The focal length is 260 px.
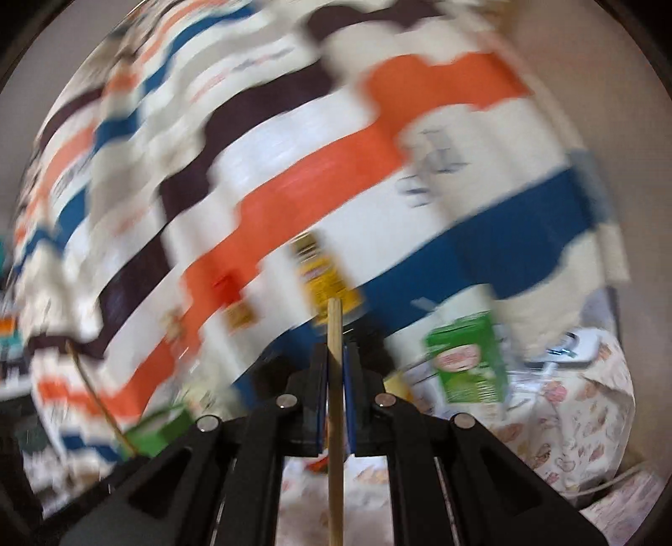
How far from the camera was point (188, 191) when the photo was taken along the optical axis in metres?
0.282

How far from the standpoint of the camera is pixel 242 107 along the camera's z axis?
0.769ft

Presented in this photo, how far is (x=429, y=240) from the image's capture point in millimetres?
245

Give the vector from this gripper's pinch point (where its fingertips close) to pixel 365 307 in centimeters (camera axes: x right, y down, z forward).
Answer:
(2.6, -1.6, 9.3)

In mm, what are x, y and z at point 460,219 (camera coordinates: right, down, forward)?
(91, -46, 166)

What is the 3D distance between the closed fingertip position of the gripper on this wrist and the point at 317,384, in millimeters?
41

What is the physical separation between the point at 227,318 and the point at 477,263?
0.798 ft

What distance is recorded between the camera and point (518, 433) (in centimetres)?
17.6

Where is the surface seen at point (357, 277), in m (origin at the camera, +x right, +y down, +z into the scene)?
(0.023, -0.006, 0.256)

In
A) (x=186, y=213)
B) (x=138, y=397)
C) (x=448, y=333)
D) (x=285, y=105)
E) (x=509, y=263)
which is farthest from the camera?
(x=138, y=397)

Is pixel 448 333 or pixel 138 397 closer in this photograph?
pixel 448 333

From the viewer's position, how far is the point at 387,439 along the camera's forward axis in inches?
2.65

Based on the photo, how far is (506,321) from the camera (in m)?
0.164

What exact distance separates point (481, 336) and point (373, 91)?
0.744 feet

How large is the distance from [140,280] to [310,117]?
1.079 ft

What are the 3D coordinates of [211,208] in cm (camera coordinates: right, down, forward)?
(-15.4, -9.4, 28.9)

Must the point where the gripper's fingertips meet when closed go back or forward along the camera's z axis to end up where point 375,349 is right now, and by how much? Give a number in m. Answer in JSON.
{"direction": "forward", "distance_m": 0.086}

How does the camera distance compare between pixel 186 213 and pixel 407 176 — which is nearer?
pixel 407 176

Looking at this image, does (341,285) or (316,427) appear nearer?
(316,427)

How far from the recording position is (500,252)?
14.9 cm

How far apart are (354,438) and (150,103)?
52.8 centimetres

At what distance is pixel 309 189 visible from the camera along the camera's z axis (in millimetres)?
245

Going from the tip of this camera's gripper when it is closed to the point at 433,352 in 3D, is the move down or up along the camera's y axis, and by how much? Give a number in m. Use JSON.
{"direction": "down", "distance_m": 0.030}

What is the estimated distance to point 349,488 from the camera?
0.675ft

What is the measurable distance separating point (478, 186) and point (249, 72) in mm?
301

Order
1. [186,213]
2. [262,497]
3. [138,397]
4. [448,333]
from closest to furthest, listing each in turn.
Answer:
1. [262,497]
2. [448,333]
3. [186,213]
4. [138,397]

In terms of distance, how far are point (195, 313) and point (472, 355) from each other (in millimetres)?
308
